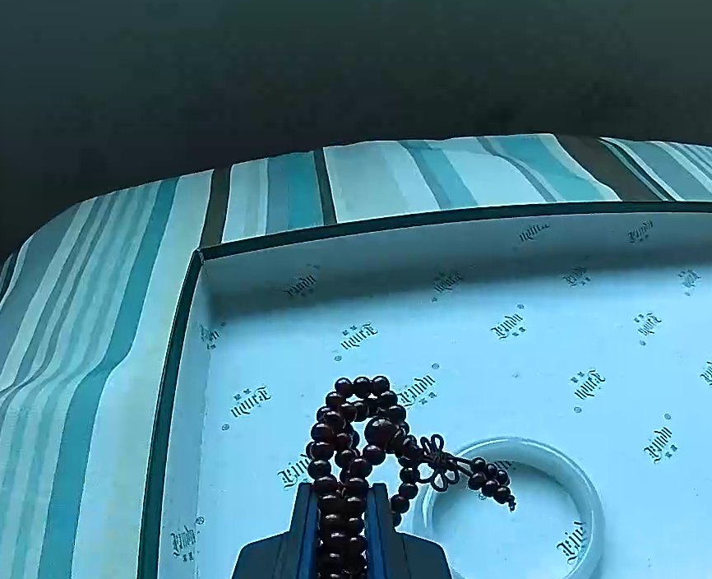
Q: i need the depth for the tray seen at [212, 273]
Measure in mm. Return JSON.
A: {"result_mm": 256}
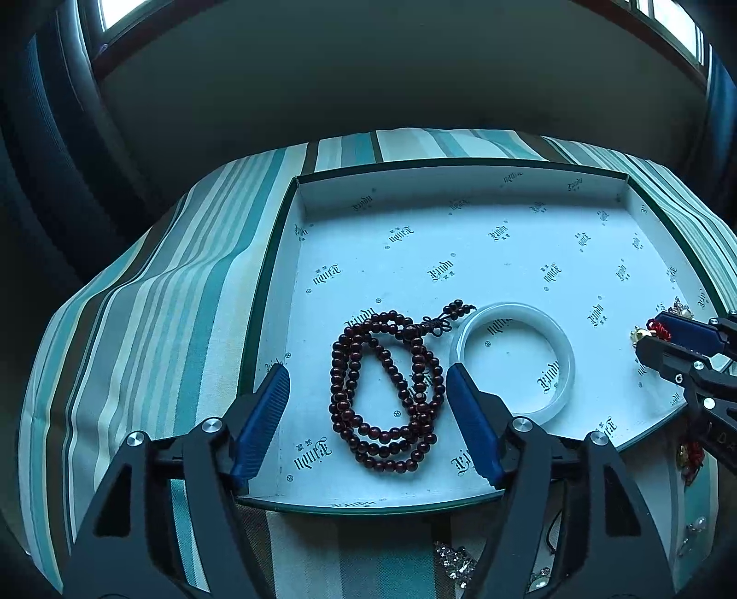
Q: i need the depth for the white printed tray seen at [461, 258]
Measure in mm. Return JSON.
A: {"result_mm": 177}
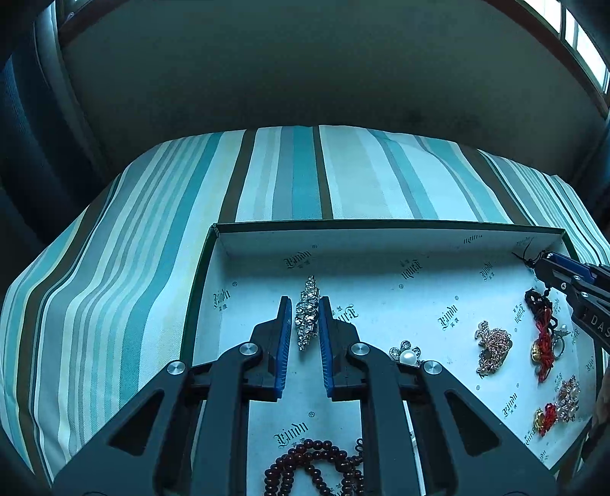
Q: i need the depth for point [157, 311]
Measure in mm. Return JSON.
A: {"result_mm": 136}
